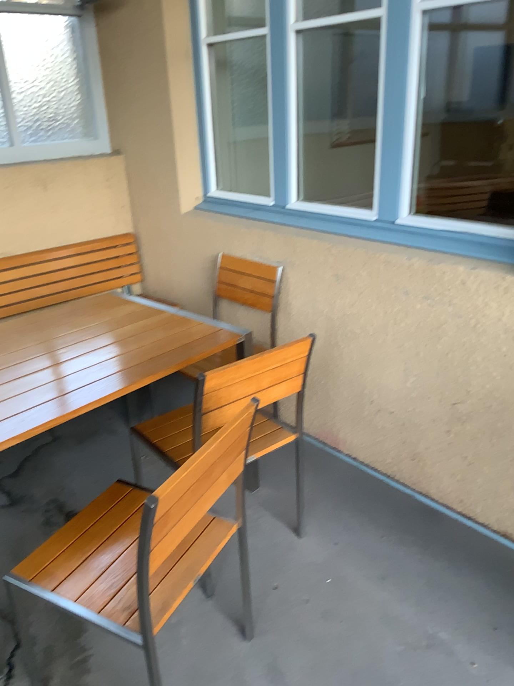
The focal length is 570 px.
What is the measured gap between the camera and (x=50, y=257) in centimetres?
319

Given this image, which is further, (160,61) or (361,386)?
(160,61)

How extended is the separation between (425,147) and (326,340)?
3030mm

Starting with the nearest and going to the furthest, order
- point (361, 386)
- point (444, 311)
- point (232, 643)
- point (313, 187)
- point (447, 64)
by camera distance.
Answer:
point (232, 643)
point (444, 311)
point (361, 386)
point (313, 187)
point (447, 64)

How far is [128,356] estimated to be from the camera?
2.01 m

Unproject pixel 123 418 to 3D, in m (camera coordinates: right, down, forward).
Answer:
(-0.68, 0.42, 2.92)

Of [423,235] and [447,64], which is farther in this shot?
[447,64]

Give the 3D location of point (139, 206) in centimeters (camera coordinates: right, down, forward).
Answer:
(-70, -77, 340)

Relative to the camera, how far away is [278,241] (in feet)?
8.58

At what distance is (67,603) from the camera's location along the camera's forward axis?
4.41 feet

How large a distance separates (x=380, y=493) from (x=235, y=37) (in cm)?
247

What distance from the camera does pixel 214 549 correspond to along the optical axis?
1.59 metres

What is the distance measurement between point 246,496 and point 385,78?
5.79 feet

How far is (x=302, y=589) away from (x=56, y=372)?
3.66ft

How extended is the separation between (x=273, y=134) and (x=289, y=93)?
0.20m

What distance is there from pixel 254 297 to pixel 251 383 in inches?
42.6

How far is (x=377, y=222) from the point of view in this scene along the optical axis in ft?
7.66

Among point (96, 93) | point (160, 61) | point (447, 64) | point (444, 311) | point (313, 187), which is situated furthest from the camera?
point (447, 64)

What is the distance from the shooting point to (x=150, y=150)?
3166 millimetres

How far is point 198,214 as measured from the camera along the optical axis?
3.02 m

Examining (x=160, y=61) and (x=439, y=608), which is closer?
(x=439, y=608)

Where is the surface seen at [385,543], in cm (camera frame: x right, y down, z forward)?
(49, 78, 213)

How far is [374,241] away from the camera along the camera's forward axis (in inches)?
89.1
